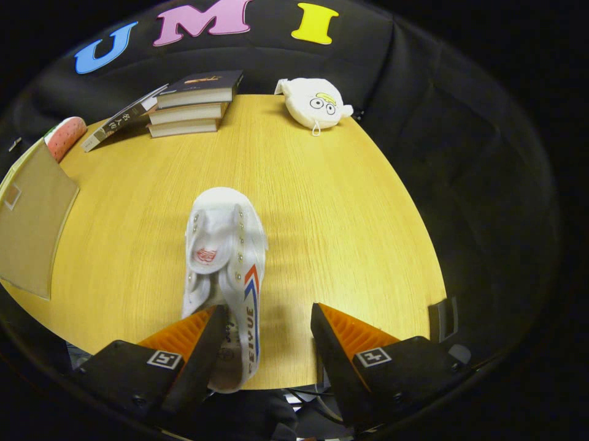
Need the farther of the white plush pouch at pixel (x=315, y=105) and point (x=182, y=245) from the camera. Answer: The white plush pouch at pixel (x=315, y=105) is deeper.
Could you estimate how far point (x=197, y=131) is from the camera? Answer: Around 36.5 cm.
Range to point (x=299, y=180)? Answer: About 32.2 cm from the camera.
checking depth order, point (x=238, y=146) or point (x=338, y=338) nearer the camera? Answer: That's point (x=338, y=338).
Determine the distance from point (x=175, y=336) to the white plush pouch at pixel (x=315, y=105). Answer: It's about 48.2 cm.
From the camera, how far is point (x=318, y=84)? Answer: Depth: 37.0 cm.
How far away does point (x=175, y=336) sit from the point where this was shot? Answer: Roughly 8.2 cm from the viewpoint.
